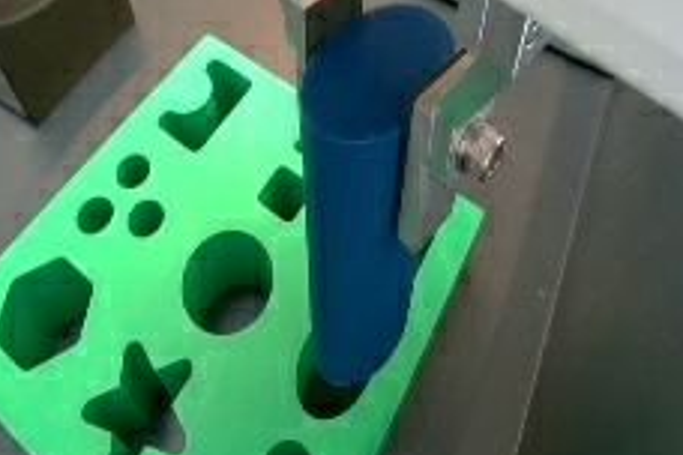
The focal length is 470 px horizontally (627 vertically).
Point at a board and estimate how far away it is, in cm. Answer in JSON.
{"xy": [58, 408], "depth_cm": 23.9}
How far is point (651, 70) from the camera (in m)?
0.06
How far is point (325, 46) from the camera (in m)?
0.13
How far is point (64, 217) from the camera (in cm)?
28.6
